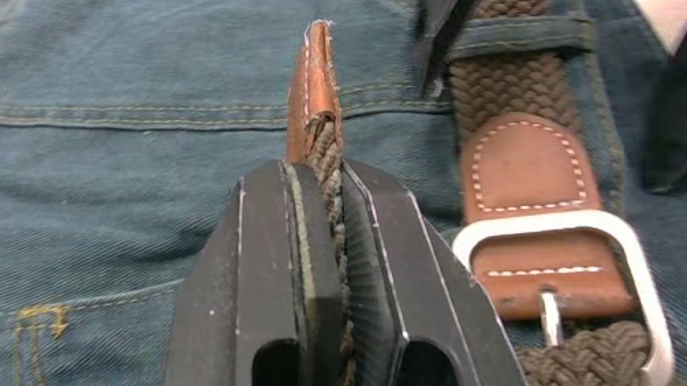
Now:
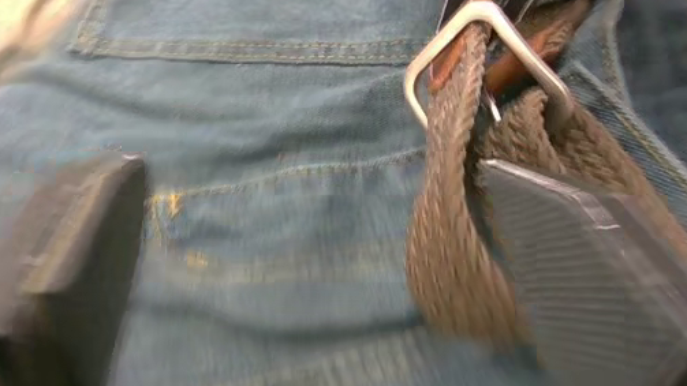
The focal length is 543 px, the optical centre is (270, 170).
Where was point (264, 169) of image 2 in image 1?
[175, 271]
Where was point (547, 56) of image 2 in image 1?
moved
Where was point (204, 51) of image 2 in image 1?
[104, 116]
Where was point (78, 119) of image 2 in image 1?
out of view
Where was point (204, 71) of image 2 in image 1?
[102, 141]
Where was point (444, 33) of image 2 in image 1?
moved
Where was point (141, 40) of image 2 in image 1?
[29, 104]
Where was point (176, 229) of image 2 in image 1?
[61, 355]
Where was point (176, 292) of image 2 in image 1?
out of view
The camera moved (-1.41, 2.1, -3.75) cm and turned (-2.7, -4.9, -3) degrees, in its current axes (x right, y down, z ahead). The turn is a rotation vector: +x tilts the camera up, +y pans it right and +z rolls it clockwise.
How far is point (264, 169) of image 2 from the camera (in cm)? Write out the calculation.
Match in image 1: (175, 271)
Lens distortion: small
Corrected for the turn = (175, 271) rotated by (2.7, 4.9, 3) degrees = (218, 240)
Parallax in y = 240 - 169 = 71 px
Pixels from centre = 240 - 170 = 70 px
Depth = (focal length × move down - pixels from centre × move ahead) / parallax = (543 × 2.1 - 70 × (-3.75)) / 71 = (1140.3 - (-262.5)) / 71 = 1402.8 / 71 = 19.8 cm
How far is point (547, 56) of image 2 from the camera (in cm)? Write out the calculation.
Match in image 1: it moved, so can't triangulate
Depth ≈ 17.1 cm
